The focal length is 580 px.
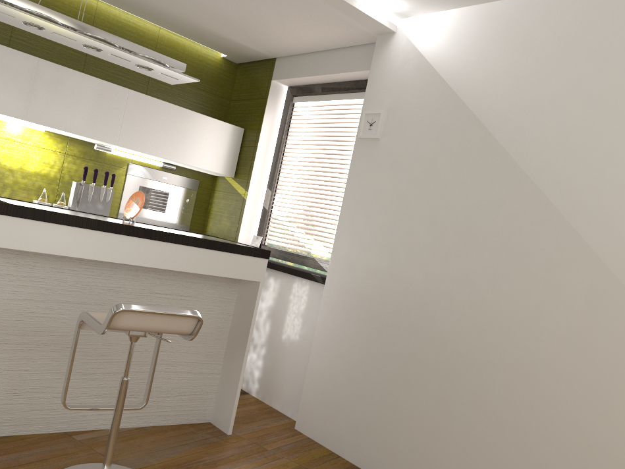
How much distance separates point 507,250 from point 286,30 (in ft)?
7.46

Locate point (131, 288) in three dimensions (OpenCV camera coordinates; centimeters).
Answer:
(-99, 30, 319)

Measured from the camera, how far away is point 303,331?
13.5ft

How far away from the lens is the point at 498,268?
9.72 ft

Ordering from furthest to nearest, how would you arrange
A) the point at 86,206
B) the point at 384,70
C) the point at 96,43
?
the point at 86,206
the point at 384,70
the point at 96,43

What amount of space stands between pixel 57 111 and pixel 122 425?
2174 millimetres

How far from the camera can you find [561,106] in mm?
2857

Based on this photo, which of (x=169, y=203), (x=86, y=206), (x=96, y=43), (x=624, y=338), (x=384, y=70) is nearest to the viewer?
(x=624, y=338)

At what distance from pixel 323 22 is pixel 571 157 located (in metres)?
1.89

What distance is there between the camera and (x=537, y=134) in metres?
2.93

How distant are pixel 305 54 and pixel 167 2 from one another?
110cm

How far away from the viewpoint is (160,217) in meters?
4.98

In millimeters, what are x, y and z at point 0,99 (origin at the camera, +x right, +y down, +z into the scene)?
(-2021, -873, 3795)

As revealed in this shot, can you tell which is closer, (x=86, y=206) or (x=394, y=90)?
(x=394, y=90)

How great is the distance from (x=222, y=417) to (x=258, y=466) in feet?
1.71

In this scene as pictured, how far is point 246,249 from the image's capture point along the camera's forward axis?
3.40 metres

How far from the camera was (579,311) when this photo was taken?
2.64m

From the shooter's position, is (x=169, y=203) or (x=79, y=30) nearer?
(x=79, y=30)

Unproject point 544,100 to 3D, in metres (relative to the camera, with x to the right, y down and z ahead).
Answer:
(1.16, -0.67, 2.93)

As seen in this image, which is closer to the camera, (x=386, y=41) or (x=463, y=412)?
(x=463, y=412)

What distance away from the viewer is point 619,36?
2.70 m

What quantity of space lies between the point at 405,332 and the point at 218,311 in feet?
3.74

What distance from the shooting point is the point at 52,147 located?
435cm
